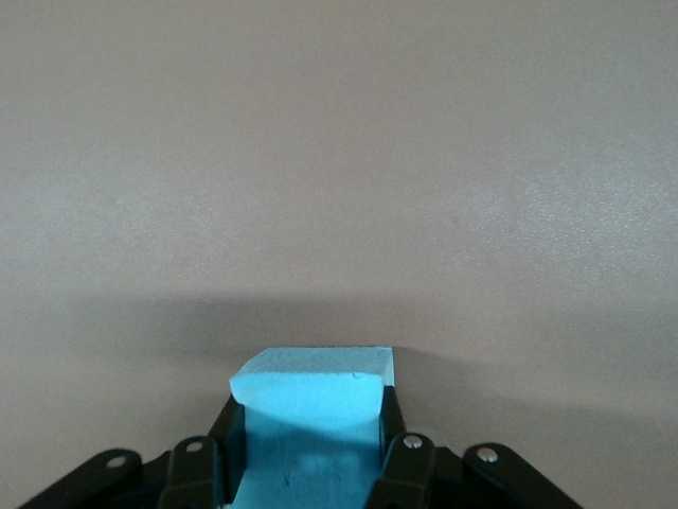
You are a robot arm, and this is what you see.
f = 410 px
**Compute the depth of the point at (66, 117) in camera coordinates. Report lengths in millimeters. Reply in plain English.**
Its depth is about 231 millimetres.

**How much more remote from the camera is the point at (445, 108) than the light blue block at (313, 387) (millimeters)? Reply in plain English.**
61 millimetres.

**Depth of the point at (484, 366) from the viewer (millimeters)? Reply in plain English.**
Somewhere near 186 millimetres.

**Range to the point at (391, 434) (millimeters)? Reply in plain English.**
I'd estimate 123 millimetres.

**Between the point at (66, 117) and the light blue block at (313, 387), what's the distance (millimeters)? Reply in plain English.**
They're about 215 millimetres apart.

